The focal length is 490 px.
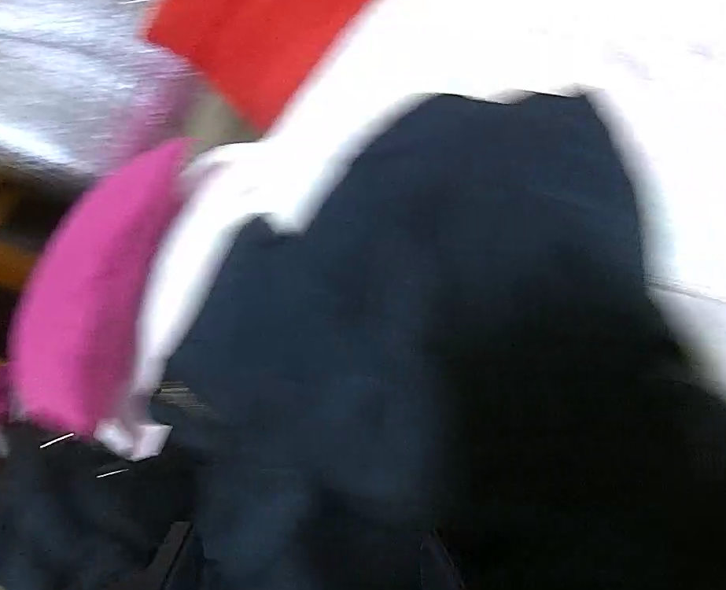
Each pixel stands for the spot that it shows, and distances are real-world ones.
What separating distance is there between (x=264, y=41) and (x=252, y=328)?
0.492 metres

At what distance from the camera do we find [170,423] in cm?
30.9

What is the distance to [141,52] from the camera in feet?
2.412

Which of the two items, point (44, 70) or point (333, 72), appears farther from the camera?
point (44, 70)

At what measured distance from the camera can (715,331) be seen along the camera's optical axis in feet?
0.365

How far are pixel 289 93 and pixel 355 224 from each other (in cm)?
43.5

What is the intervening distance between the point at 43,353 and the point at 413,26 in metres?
0.509

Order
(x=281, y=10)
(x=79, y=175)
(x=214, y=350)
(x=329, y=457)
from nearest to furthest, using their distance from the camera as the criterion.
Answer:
1. (x=329, y=457)
2. (x=214, y=350)
3. (x=281, y=10)
4. (x=79, y=175)

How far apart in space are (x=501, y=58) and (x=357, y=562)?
0.835ft

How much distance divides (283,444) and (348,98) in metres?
0.309

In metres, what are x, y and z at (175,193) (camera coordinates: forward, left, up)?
(0.510, 0.204, 0.121)

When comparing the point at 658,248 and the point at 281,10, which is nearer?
the point at 658,248

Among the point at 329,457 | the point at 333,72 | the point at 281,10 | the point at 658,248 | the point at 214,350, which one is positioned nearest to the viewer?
the point at 658,248

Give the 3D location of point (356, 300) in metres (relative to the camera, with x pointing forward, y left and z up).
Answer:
(0.208, 0.003, -0.002)

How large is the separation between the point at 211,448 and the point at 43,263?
1.391 feet

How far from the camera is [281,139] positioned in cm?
51.8

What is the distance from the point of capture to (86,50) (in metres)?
0.699

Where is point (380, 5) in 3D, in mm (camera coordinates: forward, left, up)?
(461, -29, 321)

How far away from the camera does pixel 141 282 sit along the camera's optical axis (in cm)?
50.4

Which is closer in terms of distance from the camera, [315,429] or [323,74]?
[315,429]

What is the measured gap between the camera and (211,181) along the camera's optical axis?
529 mm

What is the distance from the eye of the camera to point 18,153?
2.569 ft

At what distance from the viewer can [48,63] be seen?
2.252 feet
